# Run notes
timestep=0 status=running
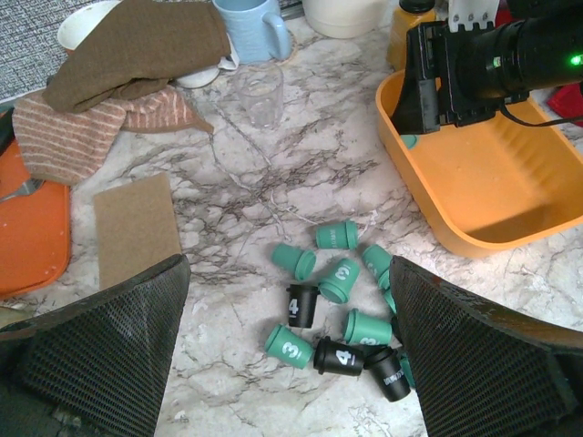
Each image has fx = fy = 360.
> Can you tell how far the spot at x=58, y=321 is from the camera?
78 millimetres
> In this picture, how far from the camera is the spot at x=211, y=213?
446 millimetres
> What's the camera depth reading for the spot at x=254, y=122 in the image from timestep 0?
489 millimetres
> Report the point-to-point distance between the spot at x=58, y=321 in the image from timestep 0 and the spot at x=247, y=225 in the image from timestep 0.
357 millimetres
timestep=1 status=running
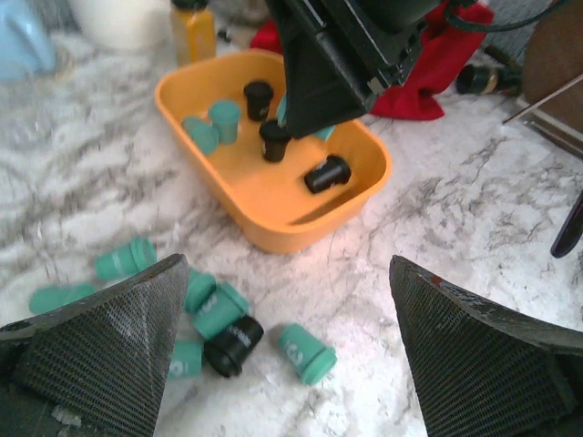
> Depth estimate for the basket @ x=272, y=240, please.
308 millimetres
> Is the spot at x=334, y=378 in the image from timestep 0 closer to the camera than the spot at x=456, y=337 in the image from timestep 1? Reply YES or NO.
NO
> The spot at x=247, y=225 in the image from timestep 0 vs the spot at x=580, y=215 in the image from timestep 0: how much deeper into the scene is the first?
100 millimetres
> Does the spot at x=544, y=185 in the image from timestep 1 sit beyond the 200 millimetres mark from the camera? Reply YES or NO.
YES
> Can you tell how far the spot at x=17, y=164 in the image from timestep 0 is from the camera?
505 millimetres
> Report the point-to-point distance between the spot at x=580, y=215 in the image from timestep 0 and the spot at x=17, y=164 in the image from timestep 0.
693 millimetres
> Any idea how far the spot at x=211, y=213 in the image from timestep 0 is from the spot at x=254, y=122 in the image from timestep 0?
142 millimetres
